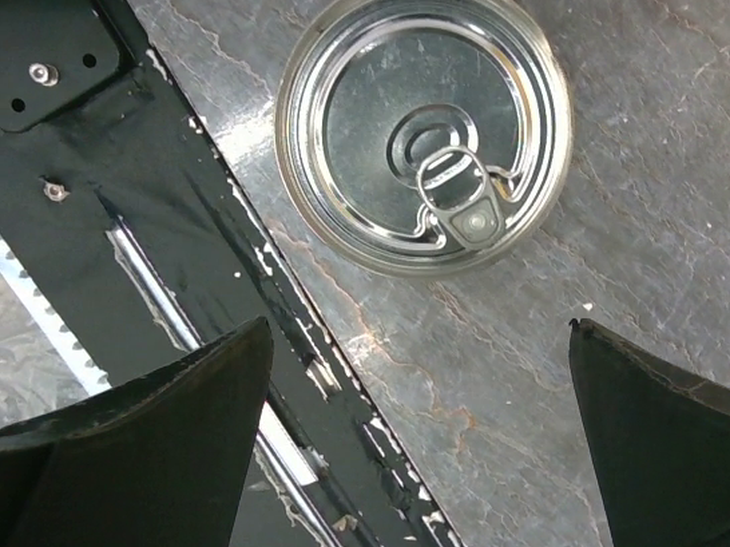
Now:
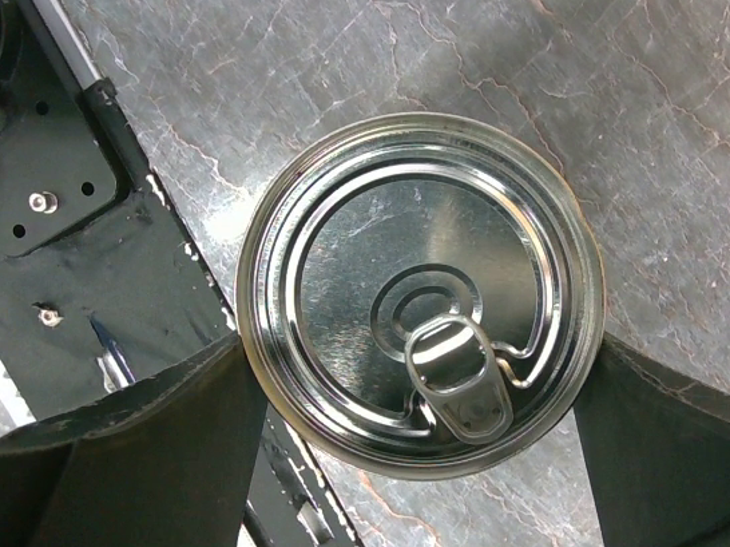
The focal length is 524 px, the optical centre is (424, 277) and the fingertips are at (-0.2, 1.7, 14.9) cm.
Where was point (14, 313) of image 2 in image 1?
[16, 188]
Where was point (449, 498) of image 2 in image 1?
[444, 344]
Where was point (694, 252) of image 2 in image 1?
[649, 113]
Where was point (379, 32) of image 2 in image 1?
out of view
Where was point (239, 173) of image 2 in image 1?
[240, 47]
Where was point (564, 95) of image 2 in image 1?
out of view
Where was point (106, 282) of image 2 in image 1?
[111, 157]
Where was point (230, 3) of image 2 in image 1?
out of view
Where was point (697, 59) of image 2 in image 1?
out of view
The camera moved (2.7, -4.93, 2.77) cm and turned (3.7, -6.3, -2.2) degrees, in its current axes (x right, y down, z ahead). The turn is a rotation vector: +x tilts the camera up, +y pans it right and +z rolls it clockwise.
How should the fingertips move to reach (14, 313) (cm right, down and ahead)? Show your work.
Match in image 1: (16, 188)
Lens distortion: small
Without the rotation = (16, 188) rotated by (-3.7, 6.3, 2.2) degrees = (107, 214)
Parallax in y = 214 − 313 = -99 px
Pixels from centre = 214 − 277 = -63 px
Depth = (focal length × move down − pixels from centre × move ahead) ÷ parallax = (524 × (-4.93) − (-63) × 2.77) ÷ (-99) = (-2583.32 − (-174.51)) ÷ (-99) = -2408.81 ÷ (-99) = 24.3 cm
Right of the camera ≈ -19.4 cm
Down from the camera ≈ 1.7 cm
Offset = (right, down, depth) − fingertips = (-19.4, 1.7, 24.3) − (-0.2, 1.7, 14.9) = (-19.2, 0.0, 9.4) cm
Is that point where the fingertips would close? no
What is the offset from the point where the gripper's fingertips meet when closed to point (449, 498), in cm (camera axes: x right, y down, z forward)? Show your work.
Match in image 1: (444, 344)
Lens distortion: small
Without the rotation = (444, 344) rotated by (-3.7, 6.3, 2.2) degrees = (499, 381)
Parallax in y = 381 − 498 = -117 px
Pixels from centre = 381 − 277 = 104 px
Depth = (focal length × move down − pixels from centre × move ahead) ÷ parallax = (524 × (-4.93) − 104 × 2.77) ÷ (-117) = (-2583.32 − 288.08) ÷ (-117) = -2871.4 ÷ (-117) = 24.5 cm
Right of the camera = (x − centre x) × depth ÷ focal length = (449 − 424) × 24.5 ÷ 524 = 1.2 cm
Down from the camera = (y − centre y) × depth ÷ focal length = (498 − 277) × 24.5 ÷ 524 = 10.3 cm
Offset = (right, down, depth) − fingertips = (1.2, 10.3, 24.5) − (-0.2, 1.7, 14.9) = (1.4, 8.6, 9.6) cm
Is that point where the fingertips would close? no
